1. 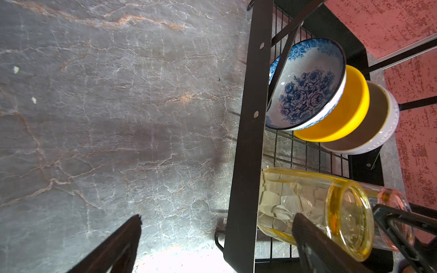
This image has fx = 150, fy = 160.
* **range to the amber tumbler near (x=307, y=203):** 6 in
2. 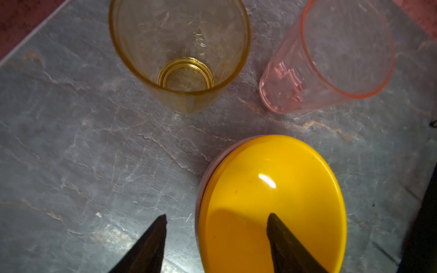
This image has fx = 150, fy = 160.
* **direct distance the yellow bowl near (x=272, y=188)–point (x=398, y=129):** 10 in
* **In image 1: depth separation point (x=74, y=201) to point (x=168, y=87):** 2 in
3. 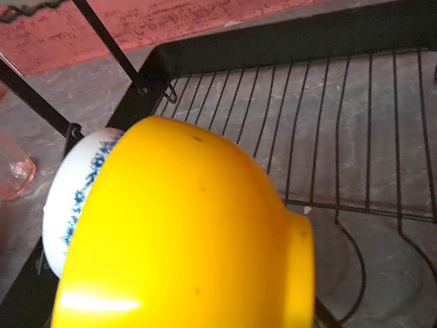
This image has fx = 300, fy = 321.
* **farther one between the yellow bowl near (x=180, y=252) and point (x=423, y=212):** Point (x=423, y=212)
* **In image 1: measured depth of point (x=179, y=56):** 8 in
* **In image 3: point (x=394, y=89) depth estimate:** 11 in
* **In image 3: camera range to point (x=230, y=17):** 18 in
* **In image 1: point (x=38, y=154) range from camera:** 5 in
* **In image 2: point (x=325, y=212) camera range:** 5 in
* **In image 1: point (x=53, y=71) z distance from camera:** 6 in
